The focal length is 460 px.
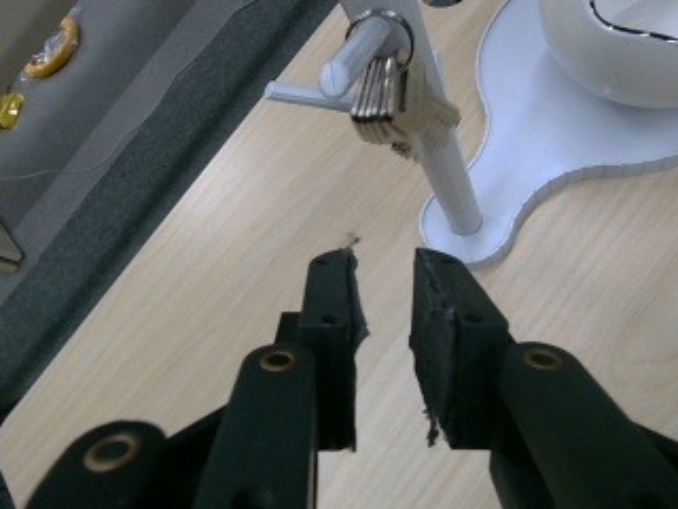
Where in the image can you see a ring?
[382,88]

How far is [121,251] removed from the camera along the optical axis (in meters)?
1.380

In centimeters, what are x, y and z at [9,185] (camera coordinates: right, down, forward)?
(-123.4, -25.8, 171.4)

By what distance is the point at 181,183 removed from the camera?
139.0cm

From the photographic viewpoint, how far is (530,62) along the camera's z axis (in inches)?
12.35

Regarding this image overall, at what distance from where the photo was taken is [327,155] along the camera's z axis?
36.7 centimetres

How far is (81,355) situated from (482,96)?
382mm

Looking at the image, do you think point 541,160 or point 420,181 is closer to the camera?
point 541,160

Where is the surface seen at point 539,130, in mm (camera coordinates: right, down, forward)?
(130, -80, 295)

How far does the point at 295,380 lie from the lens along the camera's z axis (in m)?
0.066

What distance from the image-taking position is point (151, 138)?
59.42 inches

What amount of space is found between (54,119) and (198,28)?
0.674 meters

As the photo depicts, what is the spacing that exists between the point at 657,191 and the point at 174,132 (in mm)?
1454

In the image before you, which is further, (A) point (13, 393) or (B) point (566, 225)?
(A) point (13, 393)

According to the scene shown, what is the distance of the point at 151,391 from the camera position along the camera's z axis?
0.353 meters

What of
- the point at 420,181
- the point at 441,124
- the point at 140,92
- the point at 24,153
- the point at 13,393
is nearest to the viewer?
the point at 441,124

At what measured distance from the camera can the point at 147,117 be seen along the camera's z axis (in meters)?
1.557

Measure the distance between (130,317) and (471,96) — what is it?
1.068 feet
